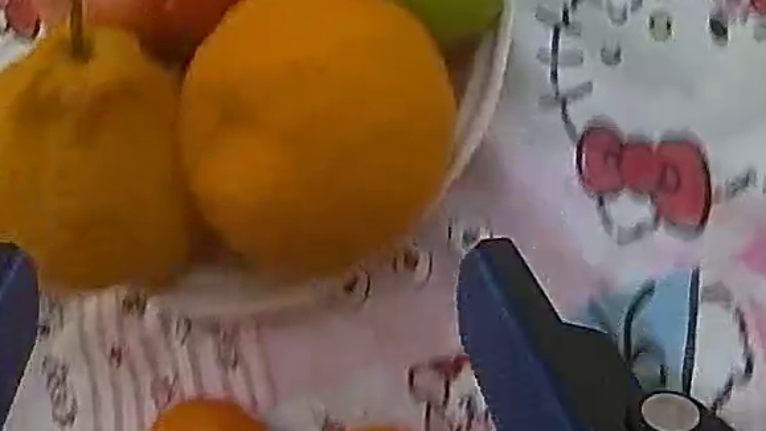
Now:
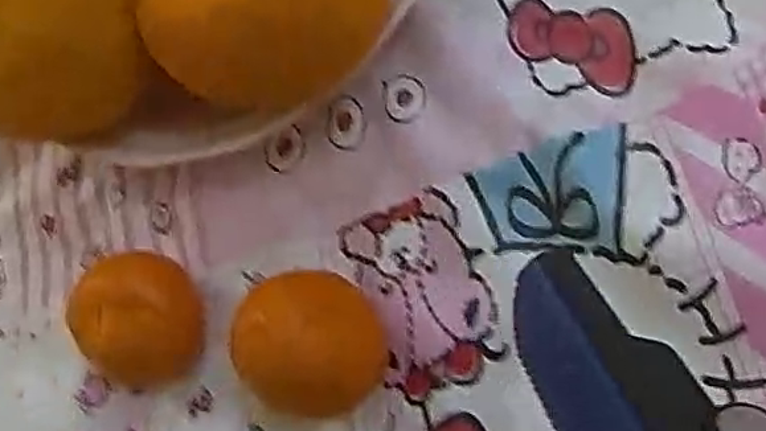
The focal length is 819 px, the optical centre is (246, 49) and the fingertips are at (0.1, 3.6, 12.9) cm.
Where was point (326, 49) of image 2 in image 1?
[385, 210]
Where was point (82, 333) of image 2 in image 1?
out of view
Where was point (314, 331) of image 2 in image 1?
out of view
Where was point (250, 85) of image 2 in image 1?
[308, 249]
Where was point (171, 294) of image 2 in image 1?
out of view
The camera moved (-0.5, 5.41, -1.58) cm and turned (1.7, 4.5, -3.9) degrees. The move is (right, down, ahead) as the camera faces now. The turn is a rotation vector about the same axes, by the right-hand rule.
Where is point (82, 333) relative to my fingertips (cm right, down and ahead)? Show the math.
In image 1: out of view, so can't triangulate
Depth ≈ 24.4 cm
Right of the camera ≈ -5.2 cm
Down from the camera ≈ 9.0 cm
Offset = (right, down, depth) - fingertips = (-5.2, 9.0, 24.4) - (0.1, 3.6, 12.9) = (-5.3, 5.4, 11.5) cm
Is that point where the fingertips would close? no
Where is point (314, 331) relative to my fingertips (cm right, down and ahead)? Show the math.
In image 1: out of view, so can't triangulate
Depth ≈ 21.0 cm
Right of the camera ≈ 1.8 cm
Down from the camera ≈ 7.6 cm
Offset = (right, down, depth) - fingertips = (1.8, 7.6, 21.0) - (0.1, 3.6, 12.9) = (1.7, 4.0, 8.1) cm
Is that point where the fingertips would close? no
